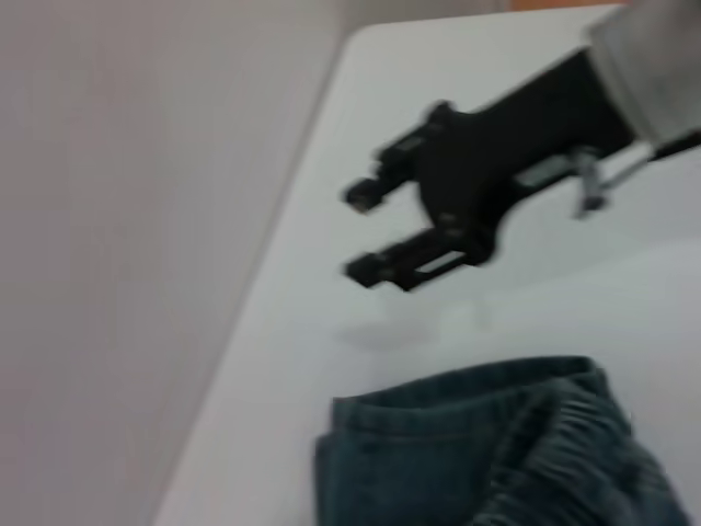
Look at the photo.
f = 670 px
<question>Range to the stitched hem at [460, 385]?</question>
<answer>Roughly 40.7 centimetres.</answer>
<question>What depth does the camera see the spot at [236, 260] at?</question>
<answer>Roughly 48.2 centimetres.</answer>
<question>How far does the stitched hem at [460, 385] sit from the spot at [634, 373]?</question>
<answer>Roughly 10.0 centimetres.</answer>
<question>In this picture, how far from the camera is the spot at [600, 346]?</question>
<answer>Roughly 40.6 centimetres.</answer>
<question>How much distance separates the camera from the spot at [634, 373]?</question>
<answer>Roughly 39.1 centimetres.</answer>
<question>is the camera less than 100 centimetres away from the spot at [527, 287]
(yes/no)</question>
<answer>Yes.</answer>
